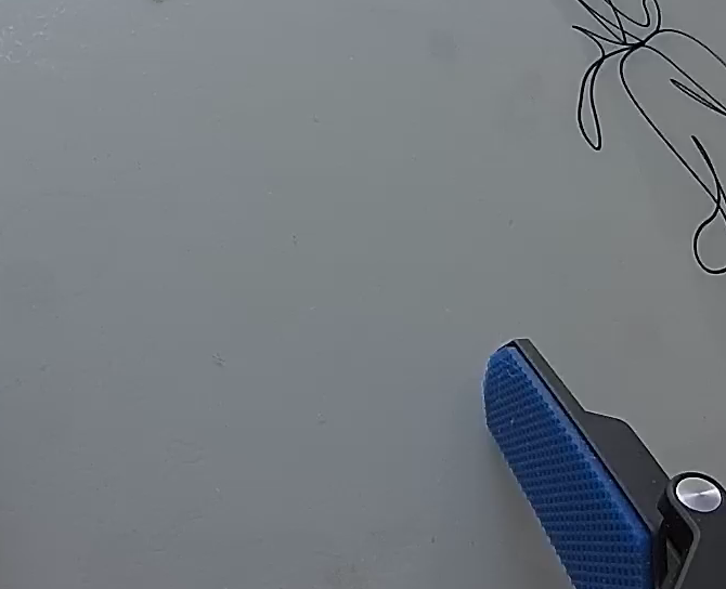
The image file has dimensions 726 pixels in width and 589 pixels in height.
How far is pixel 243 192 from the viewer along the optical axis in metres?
0.133

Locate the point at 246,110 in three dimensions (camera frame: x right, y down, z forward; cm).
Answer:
(-2.5, -4.1, 14.3)

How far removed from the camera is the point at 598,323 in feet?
0.444

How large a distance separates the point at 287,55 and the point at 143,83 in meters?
0.036

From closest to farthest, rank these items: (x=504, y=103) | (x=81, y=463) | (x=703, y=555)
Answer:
(x=703, y=555) → (x=81, y=463) → (x=504, y=103)

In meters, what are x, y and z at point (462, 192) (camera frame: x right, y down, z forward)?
(0.022, -0.022, 0.144)

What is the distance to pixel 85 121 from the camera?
133 mm

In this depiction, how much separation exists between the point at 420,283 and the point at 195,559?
0.066m

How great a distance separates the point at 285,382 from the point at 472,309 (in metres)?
0.040

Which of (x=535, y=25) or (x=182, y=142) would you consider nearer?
(x=182, y=142)

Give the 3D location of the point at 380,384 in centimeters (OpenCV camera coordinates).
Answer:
(0.4, 1.6, 12.1)

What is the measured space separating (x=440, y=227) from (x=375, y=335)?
0.029m

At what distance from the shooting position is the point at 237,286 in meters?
0.124

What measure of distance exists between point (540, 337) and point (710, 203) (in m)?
0.068

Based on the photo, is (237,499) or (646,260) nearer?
(237,499)

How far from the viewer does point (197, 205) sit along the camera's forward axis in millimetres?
130

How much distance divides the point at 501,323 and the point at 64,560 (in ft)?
0.295

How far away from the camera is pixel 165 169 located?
132 millimetres

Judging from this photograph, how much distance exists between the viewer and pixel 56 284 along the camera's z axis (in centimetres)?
11.6

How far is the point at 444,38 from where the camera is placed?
166mm

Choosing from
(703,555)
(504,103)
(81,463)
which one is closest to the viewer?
(703,555)

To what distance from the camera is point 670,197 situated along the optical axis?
15.6 cm

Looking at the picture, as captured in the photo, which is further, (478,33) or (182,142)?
(478,33)
